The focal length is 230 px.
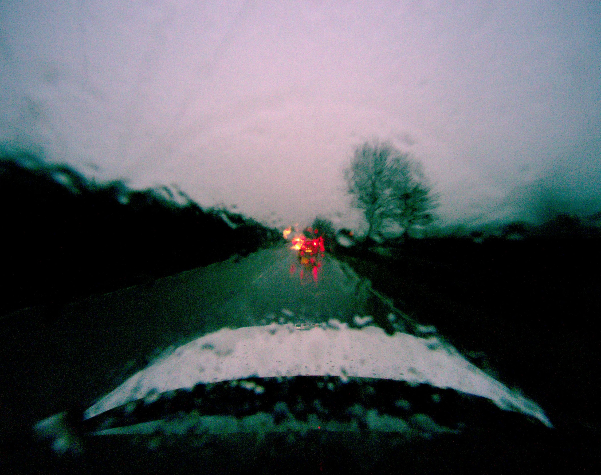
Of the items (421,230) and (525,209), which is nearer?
(525,209)

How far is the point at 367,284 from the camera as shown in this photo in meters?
7.44

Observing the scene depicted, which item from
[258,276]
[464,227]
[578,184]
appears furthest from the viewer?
[464,227]

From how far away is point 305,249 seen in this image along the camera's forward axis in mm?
18639

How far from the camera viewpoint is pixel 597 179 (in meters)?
5.18

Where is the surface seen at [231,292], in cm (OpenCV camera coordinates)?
(-196, 156, 651)

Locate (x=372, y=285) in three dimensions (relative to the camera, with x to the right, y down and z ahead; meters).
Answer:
(2.32, 1.53, 7.31)

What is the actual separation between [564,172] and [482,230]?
3.96 m

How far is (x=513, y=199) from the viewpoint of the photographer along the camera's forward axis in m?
6.21

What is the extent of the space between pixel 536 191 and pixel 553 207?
20.0 inches

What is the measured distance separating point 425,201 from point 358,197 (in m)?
7.30

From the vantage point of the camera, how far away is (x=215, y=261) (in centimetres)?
1598

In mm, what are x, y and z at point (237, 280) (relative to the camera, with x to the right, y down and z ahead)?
(-2436, 1623, 8801)

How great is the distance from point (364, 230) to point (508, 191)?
21.8 meters

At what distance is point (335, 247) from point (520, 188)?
3464 cm

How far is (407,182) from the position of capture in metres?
17.8

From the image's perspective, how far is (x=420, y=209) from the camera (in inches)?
681

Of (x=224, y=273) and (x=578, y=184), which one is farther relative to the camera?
(x=224, y=273)

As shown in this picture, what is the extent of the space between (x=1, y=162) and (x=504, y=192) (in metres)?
17.1

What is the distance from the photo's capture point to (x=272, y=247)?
45580mm

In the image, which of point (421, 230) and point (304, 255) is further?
point (304, 255)

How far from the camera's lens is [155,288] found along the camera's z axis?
25.0ft

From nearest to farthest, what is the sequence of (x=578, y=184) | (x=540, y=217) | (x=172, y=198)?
(x=578, y=184) → (x=540, y=217) → (x=172, y=198)
